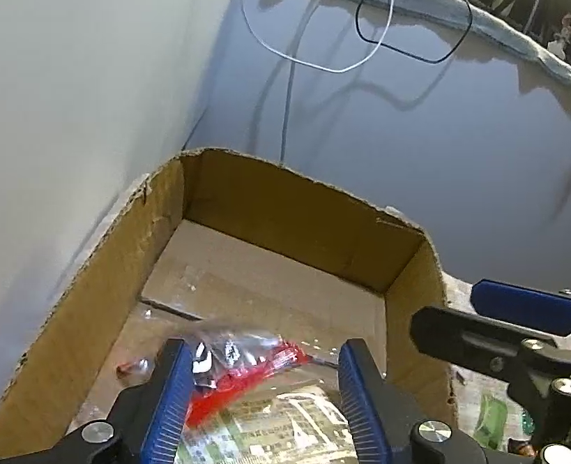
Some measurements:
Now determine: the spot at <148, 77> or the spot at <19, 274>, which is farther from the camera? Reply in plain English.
The spot at <148, 77> is further away.

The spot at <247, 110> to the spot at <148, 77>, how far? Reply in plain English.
Approximately 40.2 cm.

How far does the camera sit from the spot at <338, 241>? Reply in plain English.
Estimated at 28.2 cm.

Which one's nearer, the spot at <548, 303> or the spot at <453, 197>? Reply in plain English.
The spot at <548, 303> sits closer.

